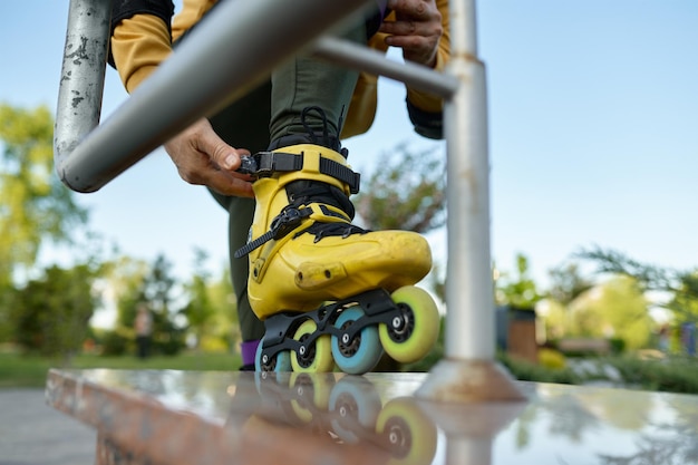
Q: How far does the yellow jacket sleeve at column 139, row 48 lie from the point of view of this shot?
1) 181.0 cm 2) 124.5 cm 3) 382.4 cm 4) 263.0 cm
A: 2
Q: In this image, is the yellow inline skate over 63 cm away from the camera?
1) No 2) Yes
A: 2
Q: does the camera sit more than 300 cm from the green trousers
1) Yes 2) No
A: 2
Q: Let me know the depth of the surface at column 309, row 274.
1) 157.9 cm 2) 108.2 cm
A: 2
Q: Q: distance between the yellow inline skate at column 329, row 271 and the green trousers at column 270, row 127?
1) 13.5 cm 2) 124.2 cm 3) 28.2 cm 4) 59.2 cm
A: 3
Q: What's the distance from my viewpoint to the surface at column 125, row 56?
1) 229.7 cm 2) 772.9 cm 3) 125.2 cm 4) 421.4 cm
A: 3
